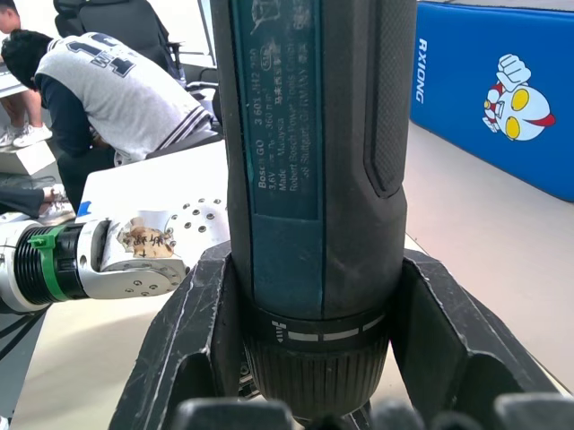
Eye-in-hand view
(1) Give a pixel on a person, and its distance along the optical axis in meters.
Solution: 100,81, 1.208 m
